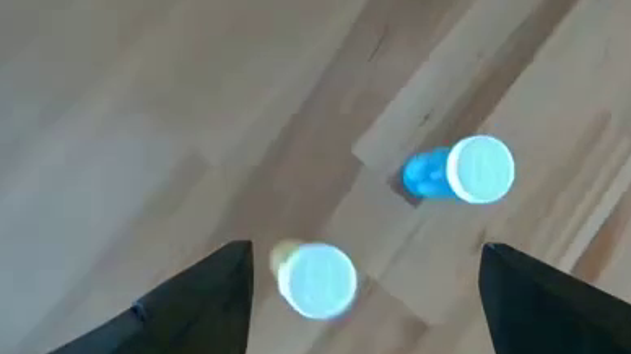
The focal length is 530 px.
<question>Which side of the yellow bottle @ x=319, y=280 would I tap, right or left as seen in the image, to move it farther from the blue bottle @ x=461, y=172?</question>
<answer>right</answer>
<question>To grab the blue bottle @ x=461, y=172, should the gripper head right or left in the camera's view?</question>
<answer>right</answer>
